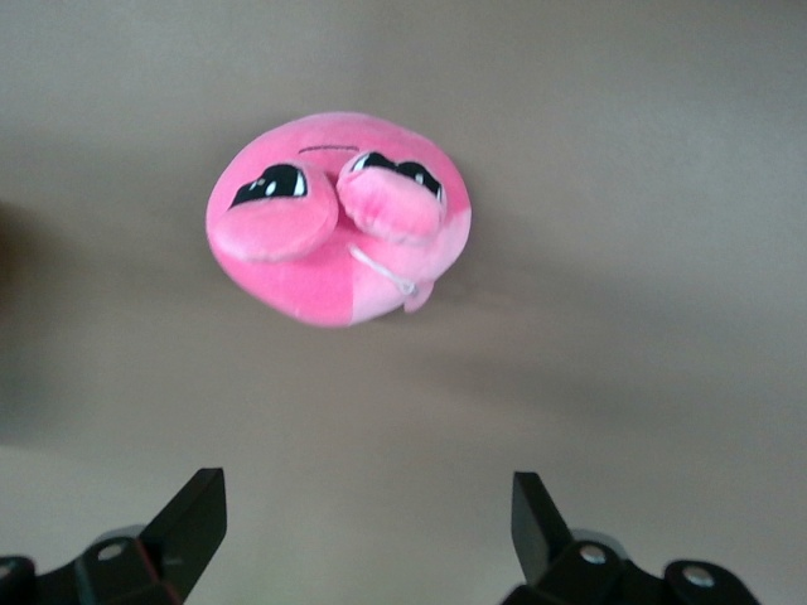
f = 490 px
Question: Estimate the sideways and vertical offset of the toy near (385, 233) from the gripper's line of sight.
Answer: Right: 0.1 centimetres; up: 8.5 centimetres.

